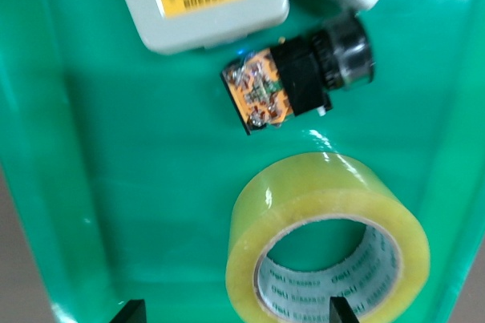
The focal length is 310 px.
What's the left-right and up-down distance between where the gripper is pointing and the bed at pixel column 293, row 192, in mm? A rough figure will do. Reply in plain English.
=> I can't answer that: there isn't a bed in the photo.
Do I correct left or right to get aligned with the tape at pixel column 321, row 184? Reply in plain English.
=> Compared with the jaws, the tape at pixel column 321, row 184 is off to the right.
